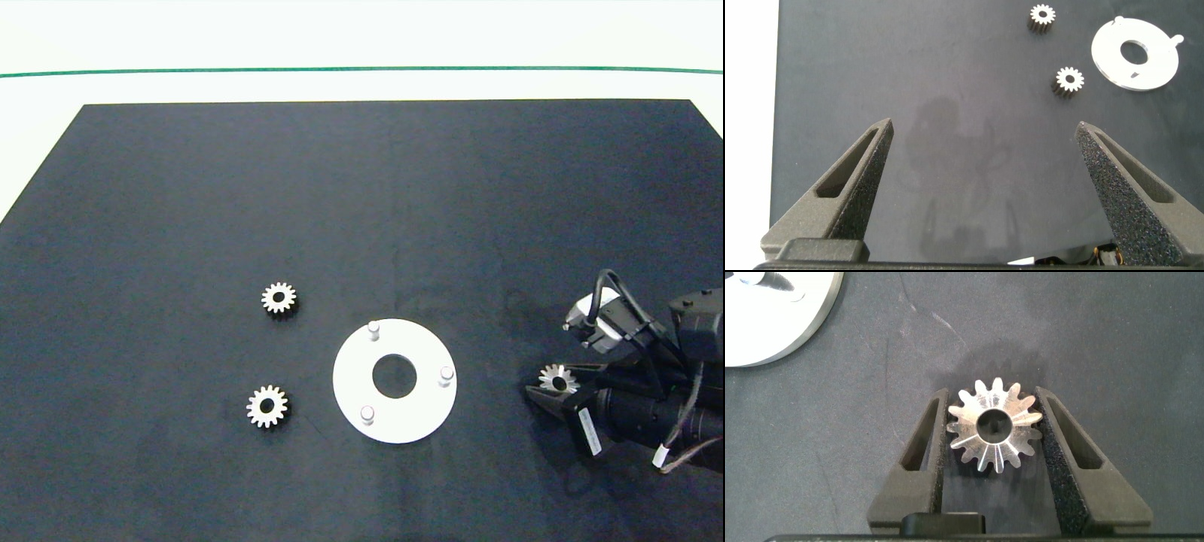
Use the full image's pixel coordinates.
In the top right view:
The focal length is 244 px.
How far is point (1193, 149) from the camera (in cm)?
36.3
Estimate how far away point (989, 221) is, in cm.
33.0
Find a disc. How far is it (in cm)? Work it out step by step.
Position in the image: (1152, 72)
Edge pixels: (1092, 40), (1177, 68)
Size in the image = sqrt((1177 - 1092)**2 + (68 - 40)**2) = 89 px
Actual size ~ 14.2 cm
Distance from the camera = focal length * actual size / size in the image = 244 * 14.2 / 89 = 38.9 cm
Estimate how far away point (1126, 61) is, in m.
0.402
